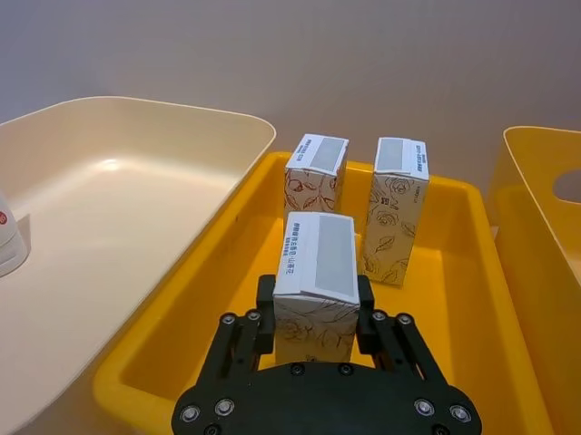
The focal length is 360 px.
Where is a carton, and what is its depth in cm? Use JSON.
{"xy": [400, 171], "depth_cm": 22.9}
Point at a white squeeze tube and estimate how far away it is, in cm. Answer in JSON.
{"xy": [13, 246], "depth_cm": 27.8}
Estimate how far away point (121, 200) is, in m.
0.372
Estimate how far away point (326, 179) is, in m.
0.230
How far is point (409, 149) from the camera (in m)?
0.254
